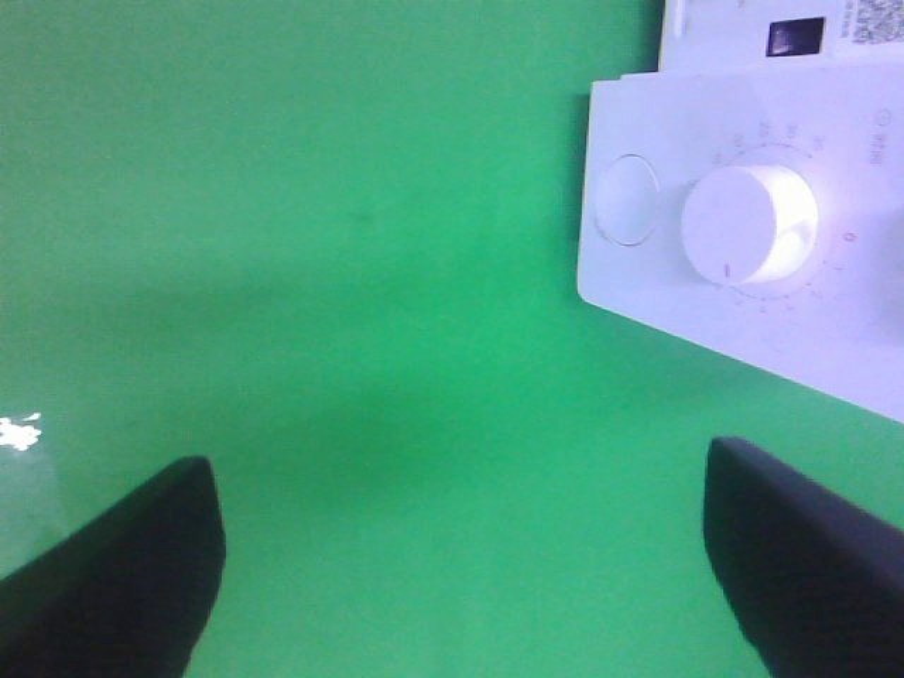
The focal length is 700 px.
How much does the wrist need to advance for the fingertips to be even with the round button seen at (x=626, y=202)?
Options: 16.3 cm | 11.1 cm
16.3 cm
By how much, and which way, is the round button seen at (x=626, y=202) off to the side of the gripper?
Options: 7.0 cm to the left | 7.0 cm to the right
7.0 cm to the right
